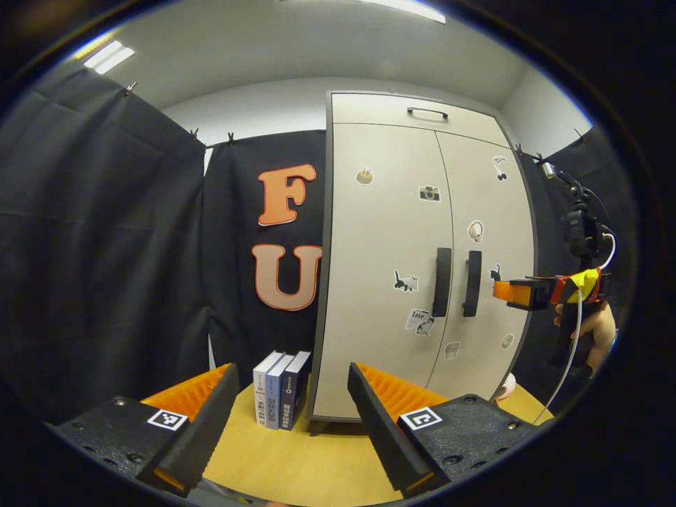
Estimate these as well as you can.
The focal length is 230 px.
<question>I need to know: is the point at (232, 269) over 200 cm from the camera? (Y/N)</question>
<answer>N</answer>
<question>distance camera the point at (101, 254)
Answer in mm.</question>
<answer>439 mm</answer>
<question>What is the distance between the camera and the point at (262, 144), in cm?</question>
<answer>114.2 cm</answer>
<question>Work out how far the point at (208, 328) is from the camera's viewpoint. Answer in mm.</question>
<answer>1026 mm</answer>
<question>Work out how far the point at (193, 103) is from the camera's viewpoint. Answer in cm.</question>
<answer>147.1 cm</answer>
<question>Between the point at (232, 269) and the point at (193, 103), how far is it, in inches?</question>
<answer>83.5 in</answer>
